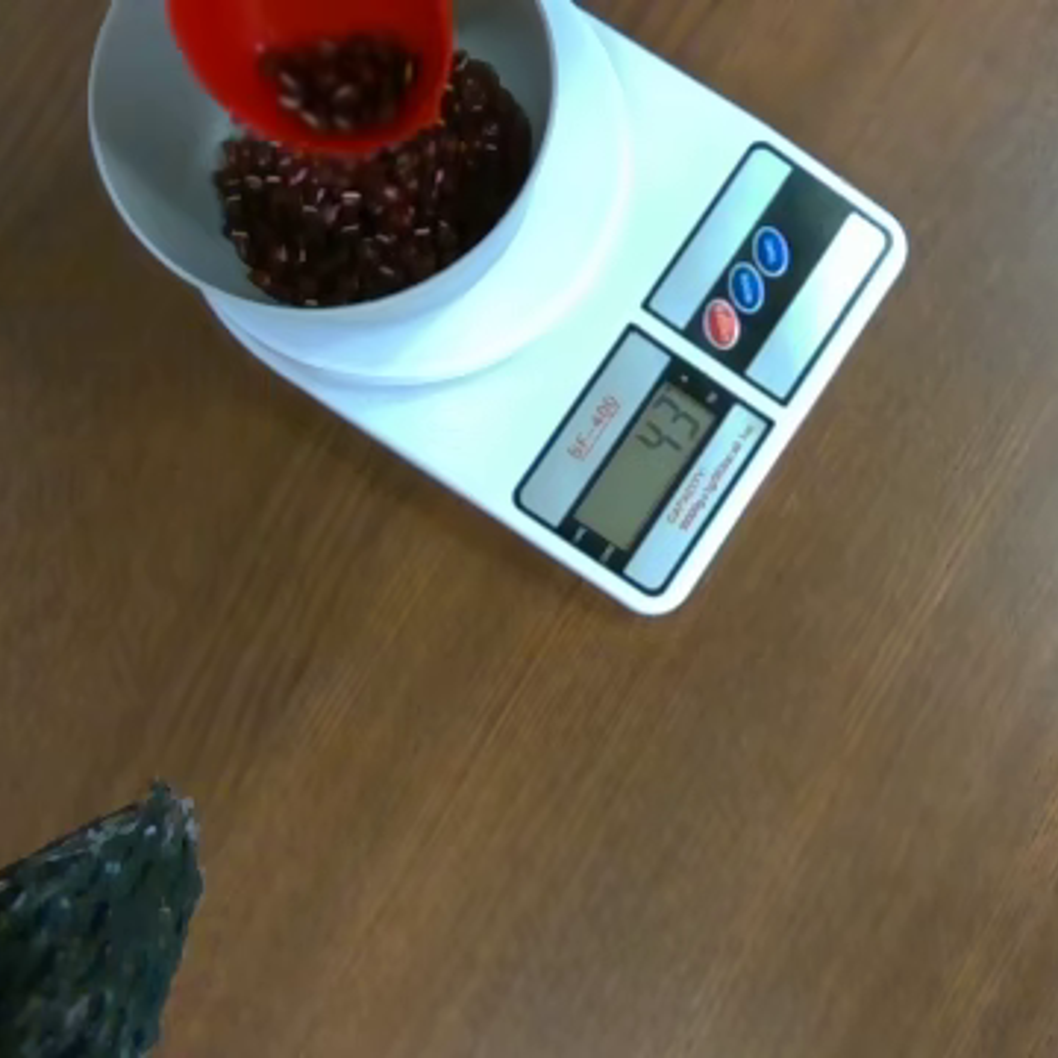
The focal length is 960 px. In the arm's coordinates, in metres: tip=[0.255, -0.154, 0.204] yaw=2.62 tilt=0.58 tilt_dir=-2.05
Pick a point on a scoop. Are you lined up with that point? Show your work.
Scoop: at (315, 60)
Going straight down, the gripper lands at: (669, 720)
Offset right in the picture: about -0.082 m
Offset up in the picture: about 0.156 m
Picture right, in the arm's axes = (cos(yaw), sin(yaw)) = (cos(2.62), sin(2.62)) = (-0.867, 0.498)
Picture up, in the arm's axes = (-sin(yaw), cos(yaw)) = (-0.498, -0.867)
Move = offset right * picture right + offset up * picture up = -0.082 * (-0.867, 0.498) + 0.156 * (-0.498, -0.867) = (-0.007, -0.176) m
Target = tip + move = (0.255, -0.154) + (-0.007, -0.176) = (0.248, -0.330) m
Length of the move = sqrt((-0.007)^2 + (-0.176)^2) = 0.176 m
Lined up (within 0.02 m)? 0.176 >= 0.02, so no
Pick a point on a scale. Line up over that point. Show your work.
Scale: at (683, 412)
Going straight down, the gripper lands at: (669, 720)
Offset right in the picture: about 0.003 m
Offset up in the picture: about 0.097 m
Picture right, in the arm's axes = (cos(yaw), sin(yaw)) = (cos(2.62), sin(2.62)) = (-0.867, 0.498)
Picture up, in the arm's axes = (-sin(yaw), cos(yaw)) = (-0.498, -0.867)
Move = offset right * picture right + offset up * picture up = 0.003 * (-0.867, 0.498) + 0.097 * (-0.498, -0.867) = (-0.051, -0.083) m
Target = tip + move = (0.255, -0.154) + (-0.051, -0.083) = (0.204, -0.237) m
Length of the move = sqrt((-0.051)^2 + (-0.083)^2) = 0.097 m
Lined up to begin with (within 0.02 m)? 0.097 >= 0.02, so no
